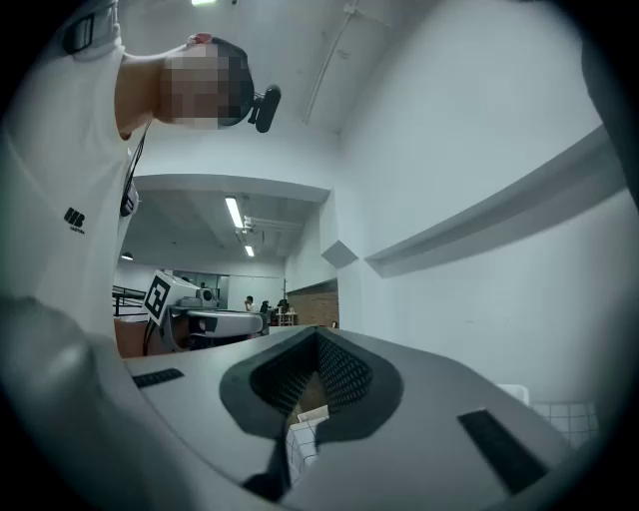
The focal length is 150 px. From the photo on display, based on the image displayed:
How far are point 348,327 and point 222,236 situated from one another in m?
4.513

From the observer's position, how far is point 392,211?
0.830 m

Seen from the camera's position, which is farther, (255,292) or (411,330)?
(255,292)

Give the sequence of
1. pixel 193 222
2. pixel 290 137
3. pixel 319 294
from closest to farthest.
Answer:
pixel 290 137 → pixel 319 294 → pixel 193 222

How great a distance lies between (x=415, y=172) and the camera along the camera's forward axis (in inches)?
25.77

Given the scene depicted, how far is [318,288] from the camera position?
2.616m

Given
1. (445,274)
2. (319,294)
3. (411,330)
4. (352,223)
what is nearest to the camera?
(445,274)

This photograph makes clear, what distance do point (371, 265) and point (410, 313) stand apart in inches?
17.39

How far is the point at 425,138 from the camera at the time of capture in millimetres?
563

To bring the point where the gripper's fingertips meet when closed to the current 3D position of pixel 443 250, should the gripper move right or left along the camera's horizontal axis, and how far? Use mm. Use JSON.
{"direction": "right", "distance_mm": 656}

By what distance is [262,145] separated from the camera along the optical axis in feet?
4.112

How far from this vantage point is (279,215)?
10.602 feet

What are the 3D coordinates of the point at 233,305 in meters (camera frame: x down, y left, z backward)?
(1.792, 2.806, -4.363)

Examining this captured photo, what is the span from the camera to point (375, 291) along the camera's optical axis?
105.5 centimetres

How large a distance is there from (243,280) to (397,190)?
16.711 feet

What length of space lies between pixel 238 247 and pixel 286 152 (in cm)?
445.6

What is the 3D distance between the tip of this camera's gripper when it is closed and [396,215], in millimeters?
874

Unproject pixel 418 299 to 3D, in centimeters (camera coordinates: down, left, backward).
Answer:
(29.0, -59.9, -77.3)

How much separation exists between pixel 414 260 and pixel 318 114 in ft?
6.099

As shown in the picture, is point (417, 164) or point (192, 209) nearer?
point (417, 164)

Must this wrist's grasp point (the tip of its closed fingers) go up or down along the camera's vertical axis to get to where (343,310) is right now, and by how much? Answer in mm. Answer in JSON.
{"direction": "down", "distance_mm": 477}

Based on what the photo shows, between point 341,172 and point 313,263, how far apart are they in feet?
4.929

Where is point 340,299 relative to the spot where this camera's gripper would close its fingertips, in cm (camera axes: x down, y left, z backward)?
(39.6, -21.4, -122.9)

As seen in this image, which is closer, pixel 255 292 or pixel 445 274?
pixel 445 274

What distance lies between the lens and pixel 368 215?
1.063 m

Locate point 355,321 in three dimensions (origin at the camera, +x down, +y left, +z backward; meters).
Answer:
(0.541, -0.286, -1.066)

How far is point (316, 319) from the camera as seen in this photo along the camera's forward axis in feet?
8.656
